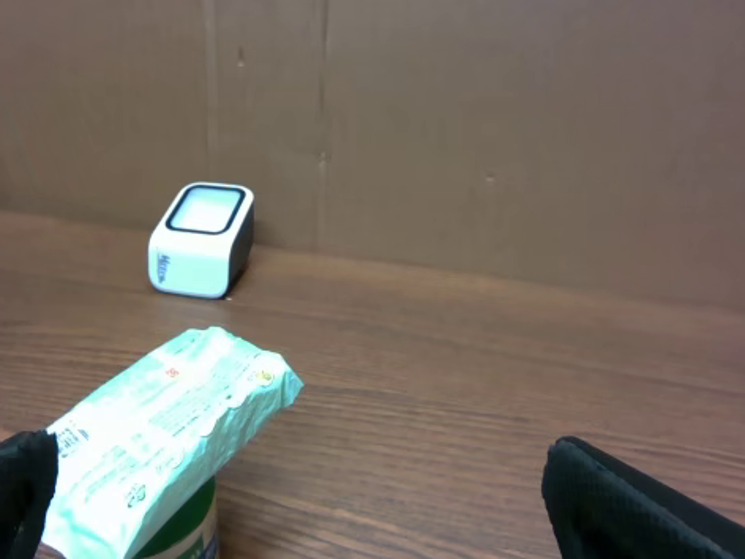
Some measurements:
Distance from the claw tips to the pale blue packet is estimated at 12.4 centimetres.
